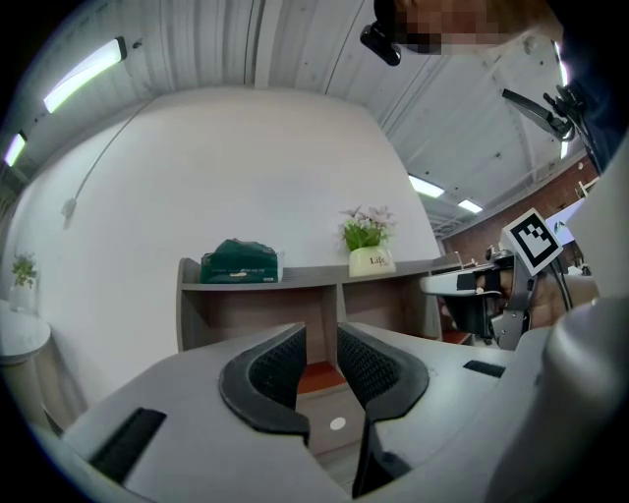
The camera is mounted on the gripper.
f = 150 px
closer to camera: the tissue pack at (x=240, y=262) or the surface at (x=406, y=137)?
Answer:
The tissue pack at (x=240, y=262) is closer.
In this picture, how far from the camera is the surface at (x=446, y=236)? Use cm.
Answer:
382.2 cm.
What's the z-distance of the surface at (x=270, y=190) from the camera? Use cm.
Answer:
It's about 48.0 cm away.
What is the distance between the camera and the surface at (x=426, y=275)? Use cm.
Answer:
About 39.4 cm from the camera.
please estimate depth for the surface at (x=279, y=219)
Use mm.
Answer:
Around 451 mm.
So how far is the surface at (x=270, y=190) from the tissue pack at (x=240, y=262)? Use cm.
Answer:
The distance is about 30.8 cm.
